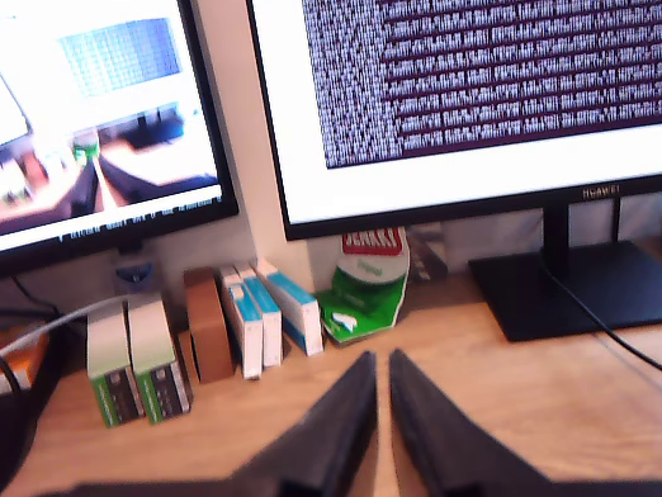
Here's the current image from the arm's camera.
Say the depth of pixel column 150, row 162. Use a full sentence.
Along the camera's viewing axis, pixel column 150, row 162 is 20.5 inches out.
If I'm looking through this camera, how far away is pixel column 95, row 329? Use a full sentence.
Pixel column 95, row 329 appears at a camera distance of 21.1 inches.
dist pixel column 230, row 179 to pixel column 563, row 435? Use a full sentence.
The segment joining pixel column 230, row 179 and pixel column 563, row 435 has a length of 14.4 inches.
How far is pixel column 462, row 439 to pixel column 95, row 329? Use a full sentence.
A string stretched from pixel column 462, row 439 to pixel column 95, row 329 would measure 19.9 inches.
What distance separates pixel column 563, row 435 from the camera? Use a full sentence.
The photo places pixel column 563, row 435 at a depth of 15.0 inches.
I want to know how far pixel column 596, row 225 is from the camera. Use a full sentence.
The range from the camera to pixel column 596, row 225 is 26.2 inches.
